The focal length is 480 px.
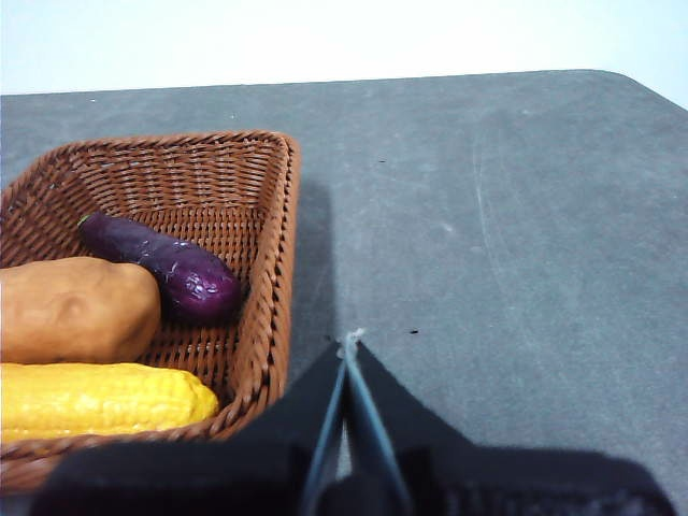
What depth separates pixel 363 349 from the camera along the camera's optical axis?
12.0 cm

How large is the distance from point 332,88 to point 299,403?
0.645 meters

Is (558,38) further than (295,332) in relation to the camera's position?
Yes

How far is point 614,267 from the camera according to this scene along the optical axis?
0.341m

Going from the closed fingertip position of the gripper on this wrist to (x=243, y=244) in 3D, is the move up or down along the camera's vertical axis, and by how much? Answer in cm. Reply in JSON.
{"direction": "up", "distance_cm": 3.5}

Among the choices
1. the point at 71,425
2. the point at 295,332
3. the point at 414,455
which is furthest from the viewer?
the point at 295,332

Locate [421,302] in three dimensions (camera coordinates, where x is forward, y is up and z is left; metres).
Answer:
(0.318, -0.030, -0.046)

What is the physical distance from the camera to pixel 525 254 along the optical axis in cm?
35.6

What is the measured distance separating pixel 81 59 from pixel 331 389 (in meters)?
0.747

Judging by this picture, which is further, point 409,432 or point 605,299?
point 605,299

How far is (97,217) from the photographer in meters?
0.321

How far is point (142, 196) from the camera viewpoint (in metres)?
0.390

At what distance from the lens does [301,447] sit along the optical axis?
0.067m

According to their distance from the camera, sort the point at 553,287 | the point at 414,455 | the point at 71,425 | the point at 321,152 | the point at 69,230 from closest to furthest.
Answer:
the point at 414,455
the point at 71,425
the point at 553,287
the point at 69,230
the point at 321,152

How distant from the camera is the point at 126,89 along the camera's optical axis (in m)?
0.695

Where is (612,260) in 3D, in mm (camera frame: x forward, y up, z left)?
(347, -3, -185)

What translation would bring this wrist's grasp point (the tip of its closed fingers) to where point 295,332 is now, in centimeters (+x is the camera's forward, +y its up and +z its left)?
(16.5, -2.1, 3.5)

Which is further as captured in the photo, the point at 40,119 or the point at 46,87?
the point at 46,87

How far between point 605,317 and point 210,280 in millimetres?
239

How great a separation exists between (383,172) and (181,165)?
0.186 meters

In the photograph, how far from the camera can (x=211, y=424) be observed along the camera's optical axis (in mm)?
169

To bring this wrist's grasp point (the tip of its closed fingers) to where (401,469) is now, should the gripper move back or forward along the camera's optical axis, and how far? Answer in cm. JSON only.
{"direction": "back", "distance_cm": 6.4}

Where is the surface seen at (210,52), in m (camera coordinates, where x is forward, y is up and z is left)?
(0.677, 0.285, 0.198)

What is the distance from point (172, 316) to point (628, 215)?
1.157ft

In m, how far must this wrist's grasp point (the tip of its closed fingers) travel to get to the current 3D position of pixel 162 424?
0.107

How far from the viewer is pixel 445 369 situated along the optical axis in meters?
0.273

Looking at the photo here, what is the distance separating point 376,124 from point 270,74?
22.5cm
